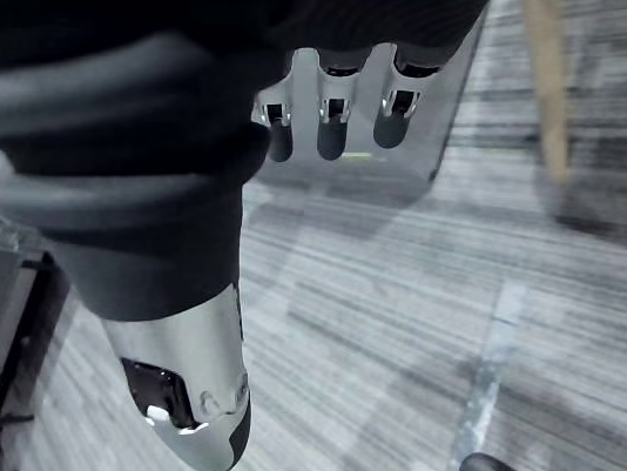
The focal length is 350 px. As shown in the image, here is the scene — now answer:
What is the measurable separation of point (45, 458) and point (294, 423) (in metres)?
1.413

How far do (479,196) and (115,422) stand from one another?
4.316 ft

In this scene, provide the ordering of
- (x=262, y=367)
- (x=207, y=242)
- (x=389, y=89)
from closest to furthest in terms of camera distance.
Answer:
(x=207, y=242) < (x=389, y=89) < (x=262, y=367)

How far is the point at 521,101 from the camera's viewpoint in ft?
2.066

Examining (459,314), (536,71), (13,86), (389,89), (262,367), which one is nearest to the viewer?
(13,86)

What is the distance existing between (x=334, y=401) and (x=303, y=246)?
344mm

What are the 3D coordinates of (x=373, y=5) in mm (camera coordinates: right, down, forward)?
(9, -35, 55)

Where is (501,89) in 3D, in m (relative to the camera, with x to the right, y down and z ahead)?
(0.334, -0.260, 0.654)

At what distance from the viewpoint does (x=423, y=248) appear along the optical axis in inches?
26.43

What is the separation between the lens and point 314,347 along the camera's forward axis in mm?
766

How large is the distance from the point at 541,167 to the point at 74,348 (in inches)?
70.74

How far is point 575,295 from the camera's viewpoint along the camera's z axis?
0.523 m

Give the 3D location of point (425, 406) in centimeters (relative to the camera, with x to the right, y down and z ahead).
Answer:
(18.8, 28.9, 60.6)

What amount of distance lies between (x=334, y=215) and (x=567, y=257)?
435 millimetres

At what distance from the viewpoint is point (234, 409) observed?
0.302ft

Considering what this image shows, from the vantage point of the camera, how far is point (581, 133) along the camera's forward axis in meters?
0.565

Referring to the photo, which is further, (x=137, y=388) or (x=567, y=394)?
(x=567, y=394)

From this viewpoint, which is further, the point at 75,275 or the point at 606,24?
the point at 606,24

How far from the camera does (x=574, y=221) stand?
545 millimetres

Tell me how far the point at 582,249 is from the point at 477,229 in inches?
5.72

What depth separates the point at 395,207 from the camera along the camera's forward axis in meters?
0.726

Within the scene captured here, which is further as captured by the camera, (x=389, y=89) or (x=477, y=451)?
(x=477, y=451)

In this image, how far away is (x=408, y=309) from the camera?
0.661m
